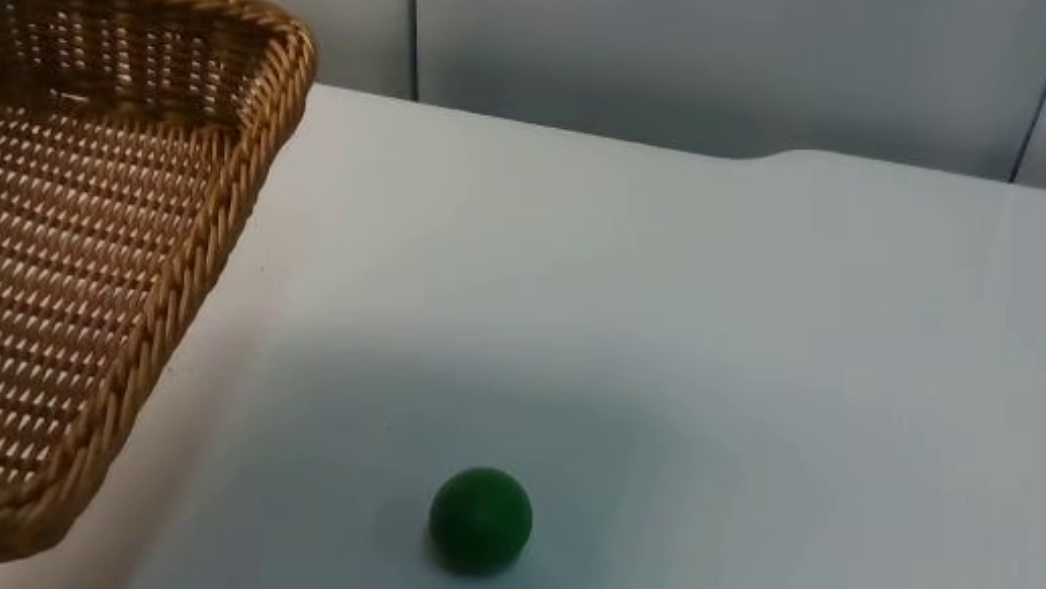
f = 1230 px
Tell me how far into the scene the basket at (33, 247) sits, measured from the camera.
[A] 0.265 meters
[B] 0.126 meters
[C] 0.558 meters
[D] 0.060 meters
[C]
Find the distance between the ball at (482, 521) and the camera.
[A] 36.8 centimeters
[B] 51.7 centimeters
[B]
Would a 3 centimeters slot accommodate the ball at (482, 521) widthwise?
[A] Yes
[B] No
[B]
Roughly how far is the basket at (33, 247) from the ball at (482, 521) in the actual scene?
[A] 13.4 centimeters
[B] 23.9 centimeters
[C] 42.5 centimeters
[B]
